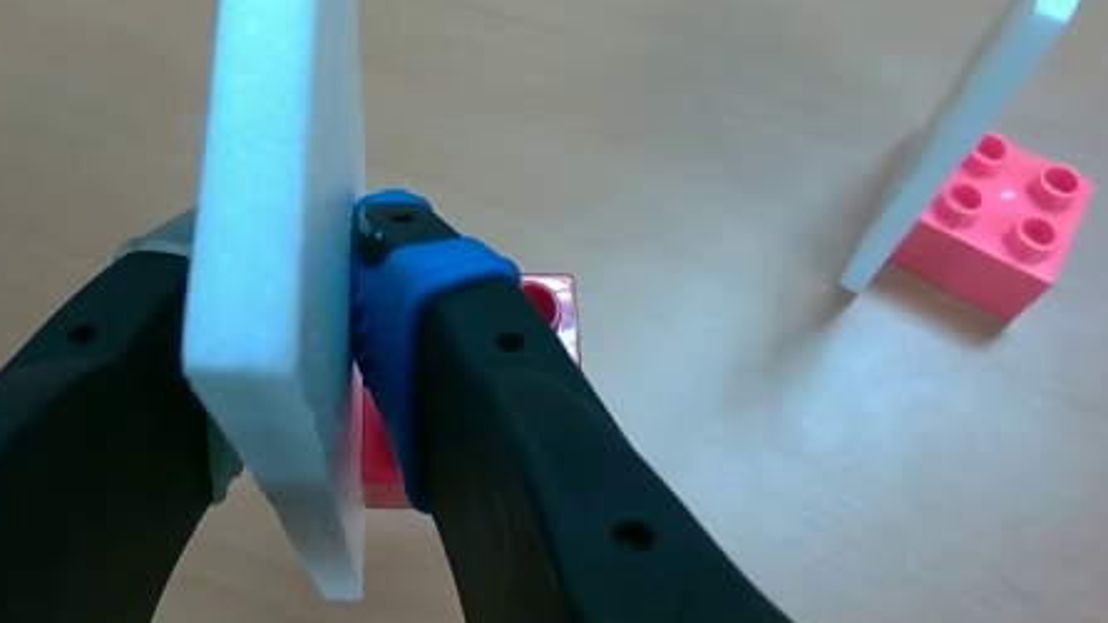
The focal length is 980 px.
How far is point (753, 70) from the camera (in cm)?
26.7
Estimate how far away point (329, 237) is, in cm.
9.6
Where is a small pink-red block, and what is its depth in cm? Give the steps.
Position in the image: (992, 237)
Opposite edges: (958, 297), (1030, 152)
Size in the image = √((1030 − 958)² + (297 − 152)²) = 162 px
Physical size ≈ 3.6 cm
Distance from the camera = focal length × physical size / size in the image = 980 × 3.6 / 162 = 21.8 cm
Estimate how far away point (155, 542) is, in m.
0.101
